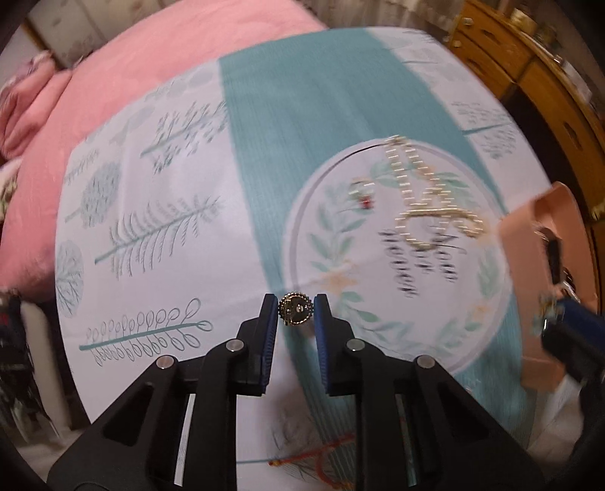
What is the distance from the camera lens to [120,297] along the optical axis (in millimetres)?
161

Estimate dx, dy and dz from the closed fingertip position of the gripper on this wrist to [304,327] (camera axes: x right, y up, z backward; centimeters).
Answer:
(0.5, -2.5, -1.6)

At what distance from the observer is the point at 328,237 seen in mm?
161

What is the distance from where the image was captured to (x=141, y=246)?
17.2 centimetres

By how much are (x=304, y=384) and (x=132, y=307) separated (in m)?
0.155

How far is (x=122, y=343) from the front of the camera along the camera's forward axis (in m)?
0.150

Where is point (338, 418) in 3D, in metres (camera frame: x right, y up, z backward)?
(0.029, -0.129, -0.126)

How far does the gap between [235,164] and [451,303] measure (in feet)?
0.668

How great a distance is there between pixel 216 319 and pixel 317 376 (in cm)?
8.1

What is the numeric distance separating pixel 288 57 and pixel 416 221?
0.237 metres

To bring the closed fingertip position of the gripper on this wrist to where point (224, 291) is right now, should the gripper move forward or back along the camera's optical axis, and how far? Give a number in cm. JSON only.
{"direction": "forward", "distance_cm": 2.6}

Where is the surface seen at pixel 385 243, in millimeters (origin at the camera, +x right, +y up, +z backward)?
(63, -4, -157)

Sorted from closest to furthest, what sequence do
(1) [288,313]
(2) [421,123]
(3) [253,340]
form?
(3) [253,340] → (1) [288,313] → (2) [421,123]

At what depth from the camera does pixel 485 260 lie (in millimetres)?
145

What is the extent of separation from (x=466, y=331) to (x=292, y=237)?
0.509 feet

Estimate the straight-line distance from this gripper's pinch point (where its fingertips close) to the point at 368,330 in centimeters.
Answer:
5.6

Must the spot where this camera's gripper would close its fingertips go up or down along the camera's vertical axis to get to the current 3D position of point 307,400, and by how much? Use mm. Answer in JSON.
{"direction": "down", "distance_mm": 79}

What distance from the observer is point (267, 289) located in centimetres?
15.5

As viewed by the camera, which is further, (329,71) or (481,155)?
(329,71)

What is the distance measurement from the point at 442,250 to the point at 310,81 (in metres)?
0.206

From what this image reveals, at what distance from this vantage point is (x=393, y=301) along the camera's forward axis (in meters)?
0.146

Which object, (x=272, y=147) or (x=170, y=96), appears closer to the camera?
(x=272, y=147)

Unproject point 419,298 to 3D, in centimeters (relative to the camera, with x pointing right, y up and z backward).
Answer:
(8.7, -4.3, -14.4)

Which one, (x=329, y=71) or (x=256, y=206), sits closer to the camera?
(x=256, y=206)

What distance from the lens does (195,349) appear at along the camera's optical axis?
0.481 ft

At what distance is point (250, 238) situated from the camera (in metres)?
0.165

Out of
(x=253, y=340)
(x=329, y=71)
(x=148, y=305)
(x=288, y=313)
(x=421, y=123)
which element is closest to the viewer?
(x=253, y=340)
